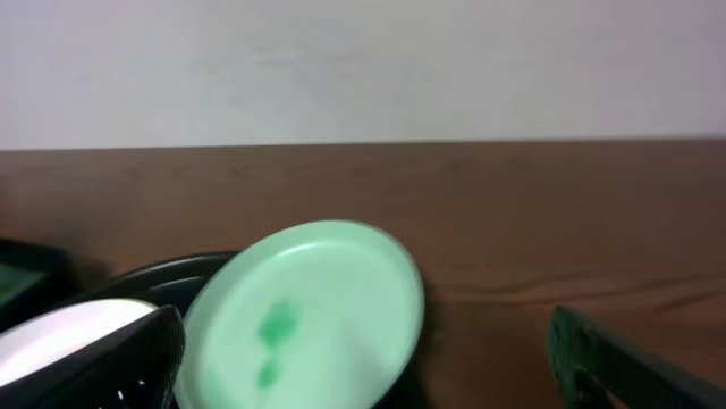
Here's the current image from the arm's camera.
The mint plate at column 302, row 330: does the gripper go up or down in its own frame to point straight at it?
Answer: down
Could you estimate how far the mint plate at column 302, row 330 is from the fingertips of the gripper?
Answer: 0.192 m
